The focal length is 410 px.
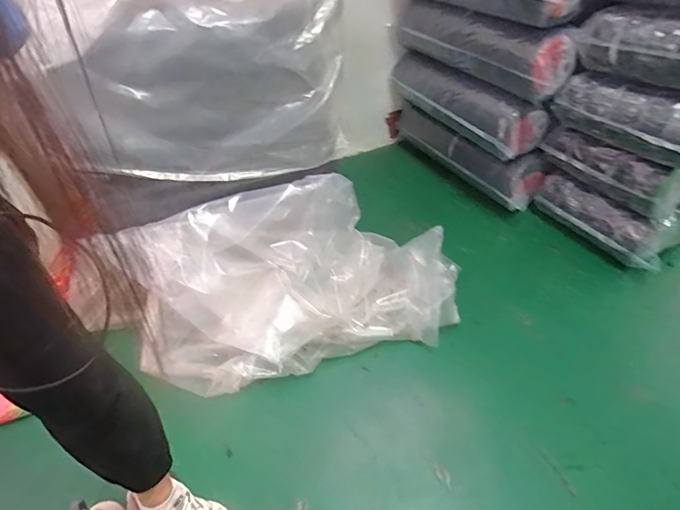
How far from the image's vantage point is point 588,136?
3.855ft

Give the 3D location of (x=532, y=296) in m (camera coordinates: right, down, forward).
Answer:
(0.563, 0.122, 1.199)

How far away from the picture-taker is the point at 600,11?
3.344 ft

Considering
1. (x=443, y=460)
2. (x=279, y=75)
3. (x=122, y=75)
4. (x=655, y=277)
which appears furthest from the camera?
(x=655, y=277)

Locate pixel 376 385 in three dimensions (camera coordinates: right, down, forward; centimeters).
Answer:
(8.9, 31.7, 100.2)

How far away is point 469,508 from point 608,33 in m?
1.136

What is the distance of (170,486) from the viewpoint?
0.761 meters

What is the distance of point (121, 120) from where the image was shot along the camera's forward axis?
39.30 inches

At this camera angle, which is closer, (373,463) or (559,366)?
(373,463)

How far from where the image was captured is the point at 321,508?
2.699 feet

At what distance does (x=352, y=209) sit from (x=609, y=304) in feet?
2.568

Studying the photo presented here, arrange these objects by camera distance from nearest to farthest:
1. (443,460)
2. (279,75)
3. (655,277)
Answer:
(443,460), (279,75), (655,277)

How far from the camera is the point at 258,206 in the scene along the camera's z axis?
1.106 m

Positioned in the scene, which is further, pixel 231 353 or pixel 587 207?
pixel 587 207

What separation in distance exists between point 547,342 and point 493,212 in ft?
1.807

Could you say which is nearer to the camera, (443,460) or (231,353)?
(443,460)

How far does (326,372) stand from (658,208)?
981 mm

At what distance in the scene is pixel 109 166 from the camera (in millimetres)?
1024

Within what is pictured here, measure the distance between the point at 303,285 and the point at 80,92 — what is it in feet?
2.316

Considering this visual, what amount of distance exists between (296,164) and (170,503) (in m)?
0.837

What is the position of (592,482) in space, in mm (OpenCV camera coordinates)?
(497, 448, 811)

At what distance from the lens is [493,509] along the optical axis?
0.804 m

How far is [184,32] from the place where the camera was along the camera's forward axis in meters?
1.015
